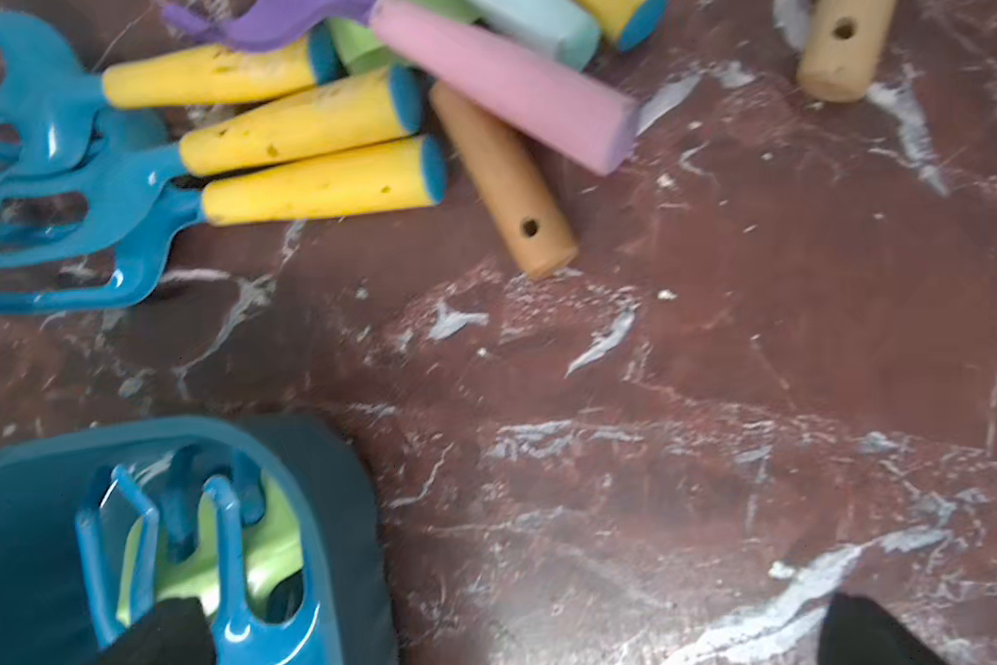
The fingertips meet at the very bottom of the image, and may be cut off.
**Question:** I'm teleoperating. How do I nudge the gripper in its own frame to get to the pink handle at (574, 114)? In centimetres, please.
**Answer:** right 1.9 centimetres, up 3.3 centimetres, forward 14.7 centimetres

